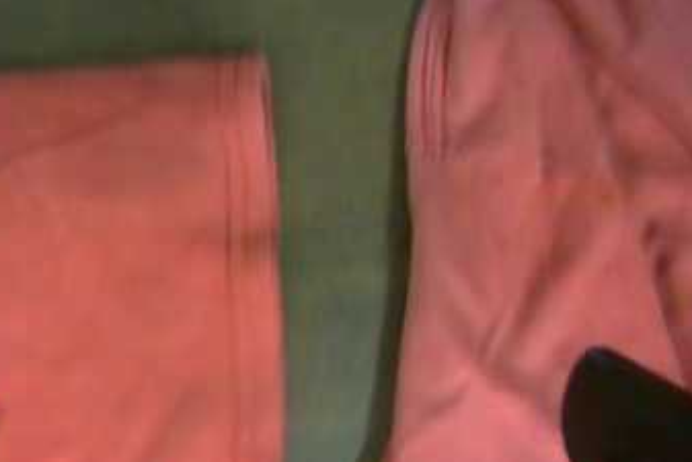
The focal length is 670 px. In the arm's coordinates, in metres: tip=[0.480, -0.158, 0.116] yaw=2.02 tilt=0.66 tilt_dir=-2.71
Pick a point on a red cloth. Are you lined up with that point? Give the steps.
Red cloth: at (23, 216)
Going straight down, the gripper lands at: (263, 334)
Gap right in the image ≈ -0.079 m
Gap up in the image ≈ 0.036 m
Image right, in the arm's axes = (cos(yaw), sin(yaw)) = (cos(2.02), sin(2.02)) = (-0.434, 0.901)
Image up, in the arm's axes = (-sin(yaw), cos(yaw)) = (-0.901, -0.434)
Move = gap right × image right + gap up × image up = -0.079 × (-0.434, 0.901) + 0.036 × (-0.901, -0.434) = (0.002, -0.087) m
Goal = tip + move = (0.480, -0.158) + (0.002, -0.087) = (0.482, -0.245) m
Length of the move = √(0.002² + (-0.087)²) = 0.087 m
Lined up (within 0.02 m)? 0.087 ≥ 0.02, so no
